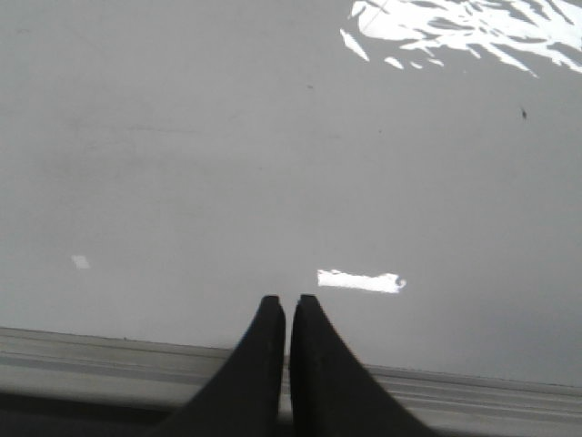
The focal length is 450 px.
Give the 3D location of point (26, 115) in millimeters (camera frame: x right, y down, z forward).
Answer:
(-97, -31, 165)

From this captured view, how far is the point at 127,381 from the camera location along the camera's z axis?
15.5 cm

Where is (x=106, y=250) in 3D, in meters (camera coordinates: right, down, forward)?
(-0.066, 0.018, 0.161)

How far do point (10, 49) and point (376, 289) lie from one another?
0.525 ft

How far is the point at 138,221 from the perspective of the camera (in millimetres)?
162

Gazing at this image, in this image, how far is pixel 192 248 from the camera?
162mm

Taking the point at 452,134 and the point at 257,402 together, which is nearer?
the point at 257,402

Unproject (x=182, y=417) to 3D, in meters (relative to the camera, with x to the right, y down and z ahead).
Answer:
(-0.016, 0.031, 0.065)

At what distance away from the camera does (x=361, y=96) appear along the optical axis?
0.17m

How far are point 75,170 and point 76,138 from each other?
0.46 inches

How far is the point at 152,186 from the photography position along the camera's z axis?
0.16 metres

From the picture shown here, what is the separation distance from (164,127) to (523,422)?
6.41 inches

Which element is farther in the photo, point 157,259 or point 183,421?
point 157,259

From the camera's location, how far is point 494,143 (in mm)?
164

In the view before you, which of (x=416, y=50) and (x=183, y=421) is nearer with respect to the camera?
(x=183, y=421)

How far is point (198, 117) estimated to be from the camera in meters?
0.17

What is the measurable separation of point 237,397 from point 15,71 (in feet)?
0.51

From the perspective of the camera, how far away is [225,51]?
168 mm

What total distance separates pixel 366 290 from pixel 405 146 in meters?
0.05

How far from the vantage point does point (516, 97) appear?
0.542 feet

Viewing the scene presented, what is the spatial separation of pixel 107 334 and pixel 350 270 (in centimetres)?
8.8
